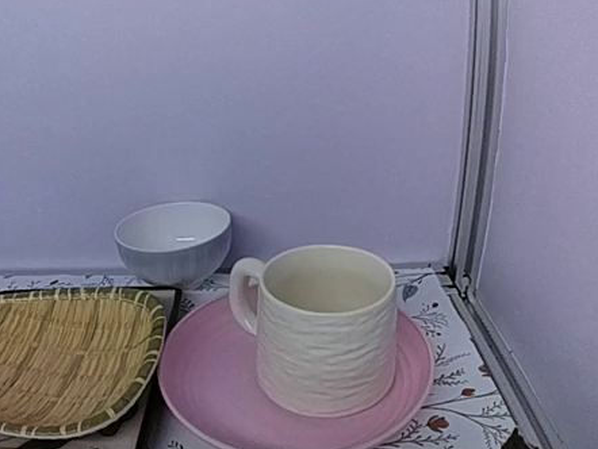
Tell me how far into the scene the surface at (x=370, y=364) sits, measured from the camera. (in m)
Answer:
0.277
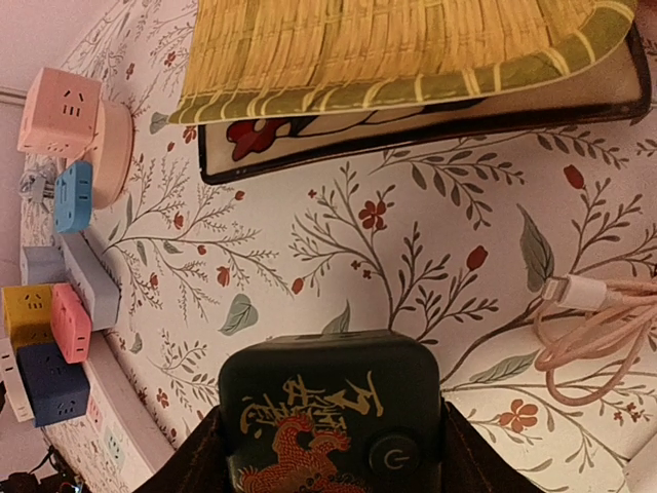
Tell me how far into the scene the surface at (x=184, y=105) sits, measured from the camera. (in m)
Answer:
0.157
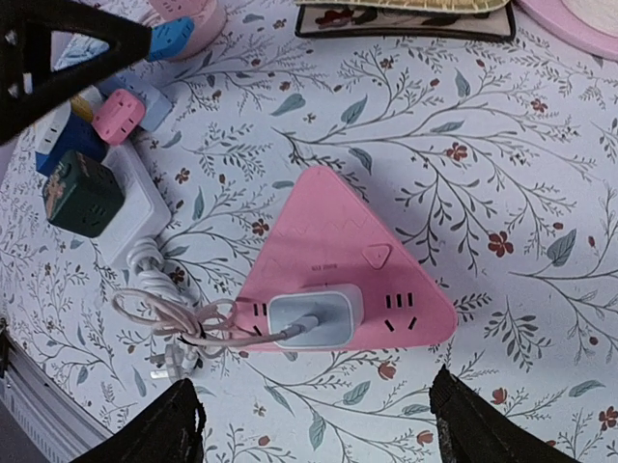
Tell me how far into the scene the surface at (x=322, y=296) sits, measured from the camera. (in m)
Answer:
0.152
